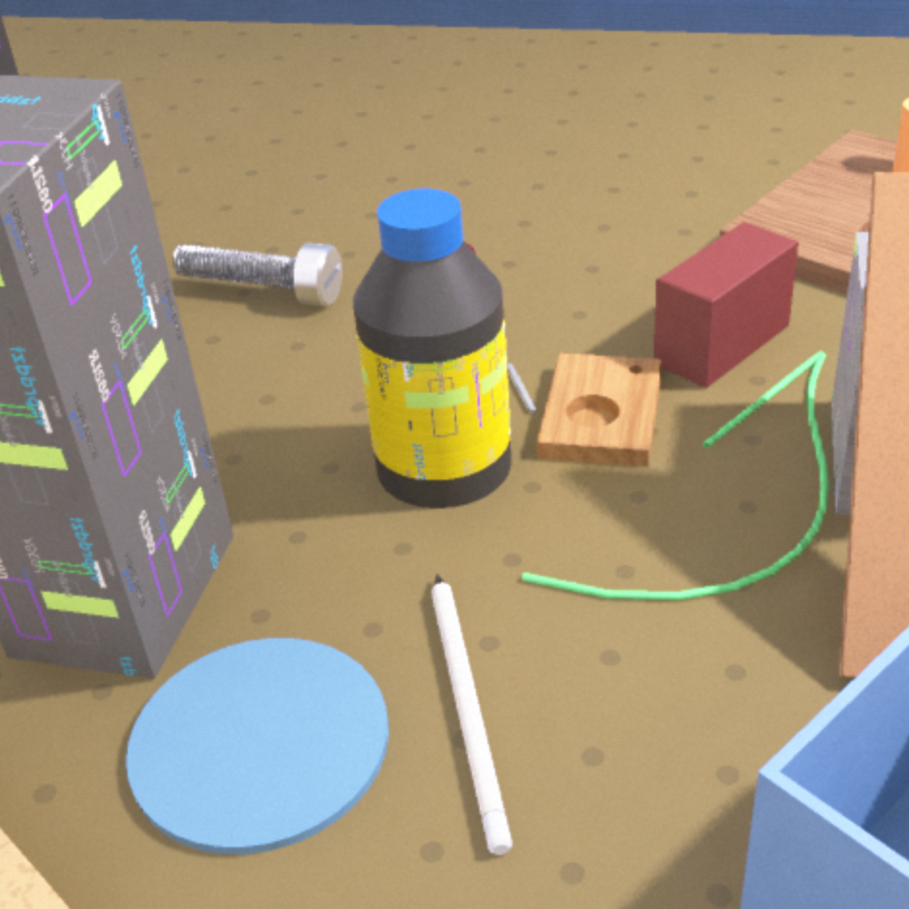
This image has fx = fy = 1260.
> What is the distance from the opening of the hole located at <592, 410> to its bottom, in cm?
0.7 centimeters.
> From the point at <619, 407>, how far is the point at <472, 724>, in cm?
17.6 centimeters.
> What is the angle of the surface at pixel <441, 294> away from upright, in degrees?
33°.
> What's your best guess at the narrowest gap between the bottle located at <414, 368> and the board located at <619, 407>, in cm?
1.1 centimeters.
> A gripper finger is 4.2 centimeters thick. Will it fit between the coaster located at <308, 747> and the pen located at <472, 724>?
No.
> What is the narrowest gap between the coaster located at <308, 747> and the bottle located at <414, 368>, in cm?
8.2 centimeters.
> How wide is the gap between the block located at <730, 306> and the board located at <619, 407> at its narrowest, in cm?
0.4 centimeters.
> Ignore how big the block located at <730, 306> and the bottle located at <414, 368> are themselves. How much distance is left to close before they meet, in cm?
8.5 centimeters.
